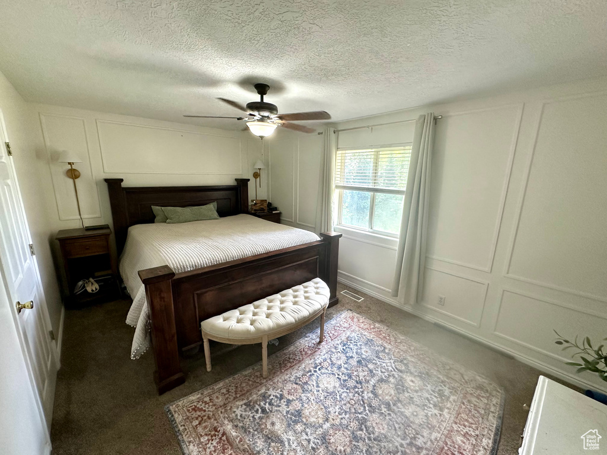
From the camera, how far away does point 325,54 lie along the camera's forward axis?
1467 mm

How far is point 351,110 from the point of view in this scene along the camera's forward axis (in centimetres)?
272

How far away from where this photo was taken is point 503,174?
6.92 feet

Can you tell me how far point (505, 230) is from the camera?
7.06 ft

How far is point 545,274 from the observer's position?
1.99 m

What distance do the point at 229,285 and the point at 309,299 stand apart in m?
0.71

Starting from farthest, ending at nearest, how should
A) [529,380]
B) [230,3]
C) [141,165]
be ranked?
[141,165] > [529,380] > [230,3]

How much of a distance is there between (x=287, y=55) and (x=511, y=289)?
262 cm

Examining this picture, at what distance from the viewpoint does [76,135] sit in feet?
9.59

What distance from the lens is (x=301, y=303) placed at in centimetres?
210

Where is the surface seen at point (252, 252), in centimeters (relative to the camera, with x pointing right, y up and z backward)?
(-47, -23, -223)

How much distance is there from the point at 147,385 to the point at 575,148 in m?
3.63

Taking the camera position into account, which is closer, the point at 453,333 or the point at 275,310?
the point at 275,310

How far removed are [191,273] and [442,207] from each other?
96.2 inches

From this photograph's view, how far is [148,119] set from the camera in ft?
11.1

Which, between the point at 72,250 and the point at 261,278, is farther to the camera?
the point at 72,250

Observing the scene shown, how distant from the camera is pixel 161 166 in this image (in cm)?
359

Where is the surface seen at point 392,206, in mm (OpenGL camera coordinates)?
(1093, 260, -2984)

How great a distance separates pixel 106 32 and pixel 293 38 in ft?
3.15

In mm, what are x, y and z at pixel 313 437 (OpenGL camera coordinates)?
(63, -1278, -1471)

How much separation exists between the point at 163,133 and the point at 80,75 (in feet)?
5.72

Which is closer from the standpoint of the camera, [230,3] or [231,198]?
[230,3]

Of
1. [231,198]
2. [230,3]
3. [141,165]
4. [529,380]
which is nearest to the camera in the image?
[230,3]
